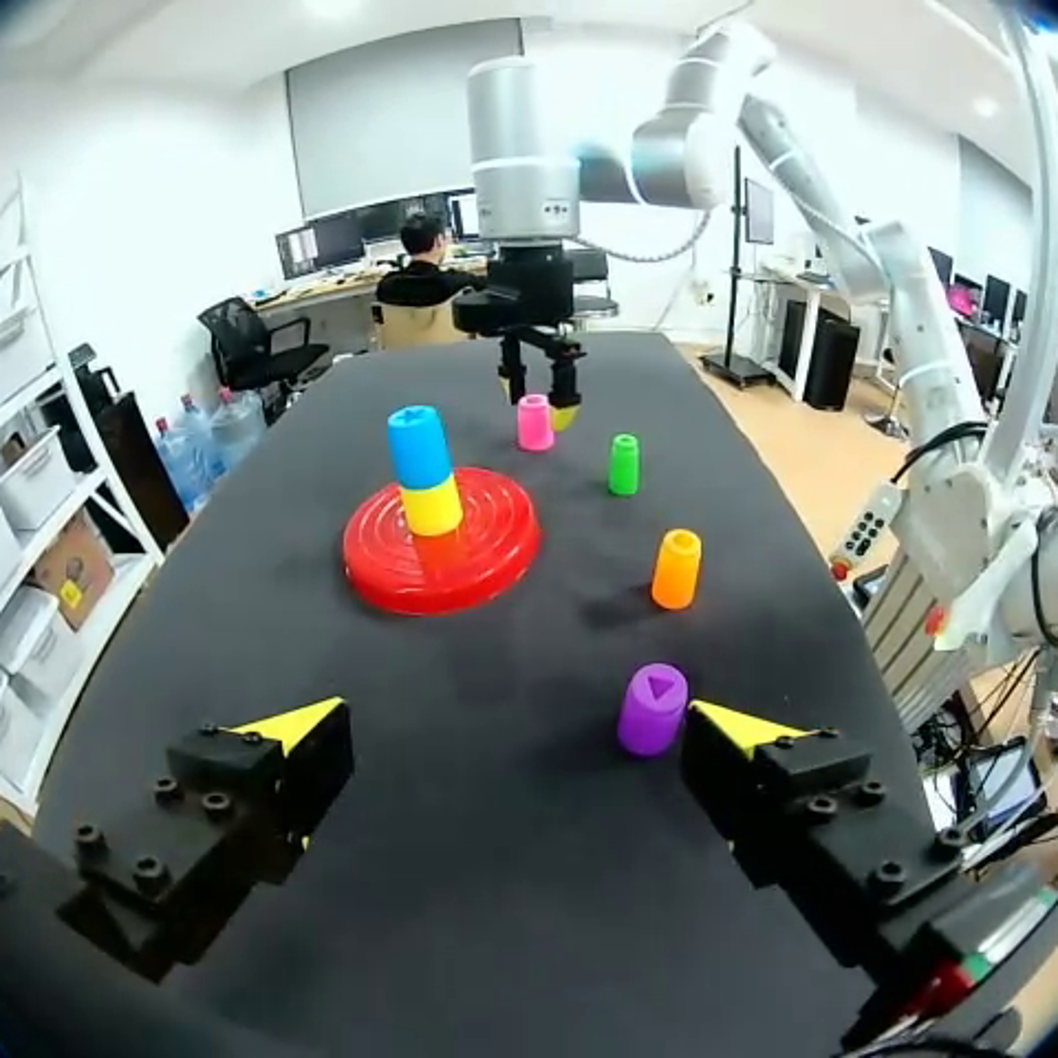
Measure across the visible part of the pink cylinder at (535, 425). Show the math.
Physical size ≈ 6.2 cm
Edges: (533, 395), (537, 450)
Size in pixels = √((537 - 533)² + (450 - 395)²) = 55 px
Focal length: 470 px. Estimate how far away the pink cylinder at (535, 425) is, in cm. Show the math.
Depth = focal length · physical size / size in pixels = 470 · 6.2 / 55 = 53.0 cm
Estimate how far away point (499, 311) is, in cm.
37.9
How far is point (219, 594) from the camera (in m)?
0.375
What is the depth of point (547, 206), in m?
0.320
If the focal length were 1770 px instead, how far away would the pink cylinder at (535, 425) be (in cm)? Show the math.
Depth = focal length · physical size / size in pixels = 1770 · 6.2 / 55 = 199.5 cm
